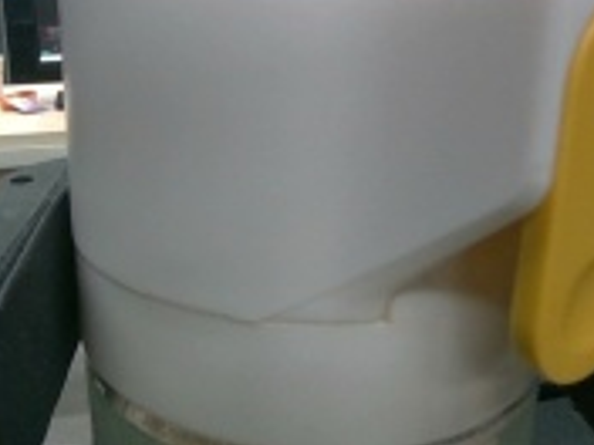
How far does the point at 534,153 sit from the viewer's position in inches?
2.17

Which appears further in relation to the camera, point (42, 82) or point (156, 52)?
point (42, 82)

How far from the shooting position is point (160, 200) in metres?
0.064

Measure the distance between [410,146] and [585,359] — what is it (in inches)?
1.00

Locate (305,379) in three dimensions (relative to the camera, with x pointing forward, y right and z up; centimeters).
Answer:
(6.6, 0.1, -1.4)

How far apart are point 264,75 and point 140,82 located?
12 mm

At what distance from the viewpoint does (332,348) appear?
6.5 centimetres

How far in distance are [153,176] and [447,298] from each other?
2.7 centimetres

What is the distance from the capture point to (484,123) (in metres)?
0.055

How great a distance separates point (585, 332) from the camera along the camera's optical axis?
0.212ft

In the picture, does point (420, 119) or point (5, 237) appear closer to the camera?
point (420, 119)

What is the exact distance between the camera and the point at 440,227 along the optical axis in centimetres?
5.8

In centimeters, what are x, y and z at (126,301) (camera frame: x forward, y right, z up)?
(7.1, -1.7, -0.8)

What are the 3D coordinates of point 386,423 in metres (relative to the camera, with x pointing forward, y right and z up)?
(0.068, 0.008, -0.018)

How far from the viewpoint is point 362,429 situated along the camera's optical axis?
0.068 m

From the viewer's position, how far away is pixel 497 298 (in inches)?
2.62

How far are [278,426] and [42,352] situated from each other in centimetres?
2.9

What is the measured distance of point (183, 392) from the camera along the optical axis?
2.77 inches

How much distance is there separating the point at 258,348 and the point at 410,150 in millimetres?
22

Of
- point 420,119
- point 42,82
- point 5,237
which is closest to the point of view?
point 420,119

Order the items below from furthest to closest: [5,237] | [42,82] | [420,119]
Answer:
1. [42,82]
2. [5,237]
3. [420,119]
